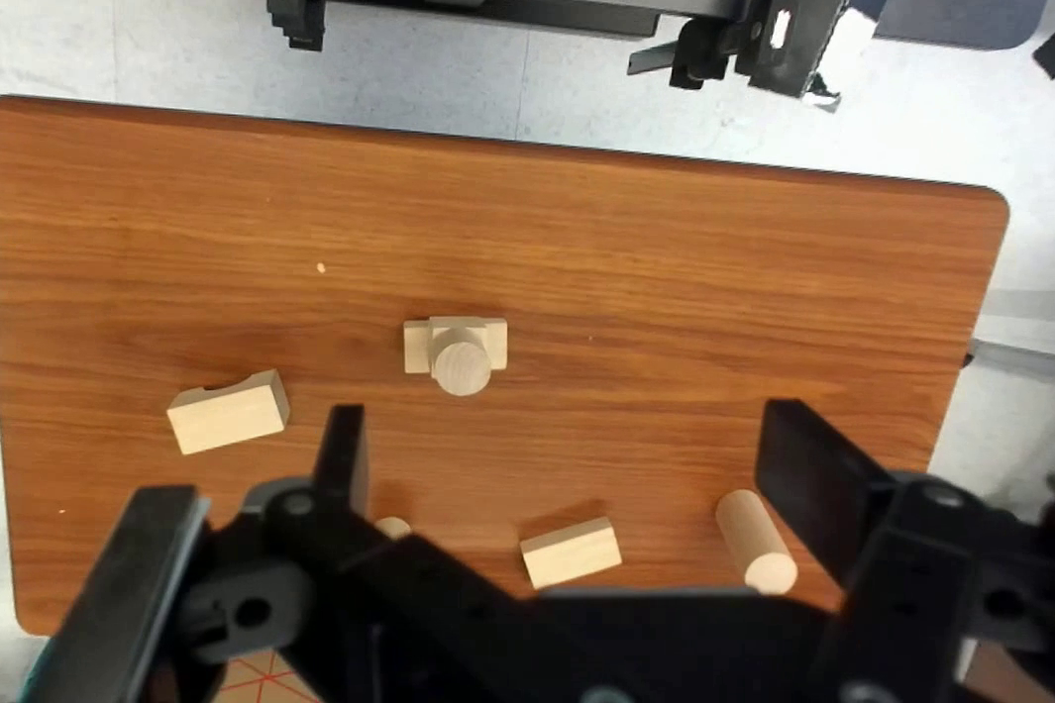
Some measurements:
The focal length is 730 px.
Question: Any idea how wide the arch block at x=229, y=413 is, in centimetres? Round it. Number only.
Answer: 3

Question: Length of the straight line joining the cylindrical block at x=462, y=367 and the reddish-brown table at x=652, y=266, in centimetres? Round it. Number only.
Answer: 15

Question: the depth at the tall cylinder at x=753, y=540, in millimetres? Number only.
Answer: 500

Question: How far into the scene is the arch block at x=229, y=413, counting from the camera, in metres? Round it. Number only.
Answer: 0.43

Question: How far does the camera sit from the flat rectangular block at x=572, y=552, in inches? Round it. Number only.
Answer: 20

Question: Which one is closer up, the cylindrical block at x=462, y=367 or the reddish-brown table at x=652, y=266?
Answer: cylindrical block

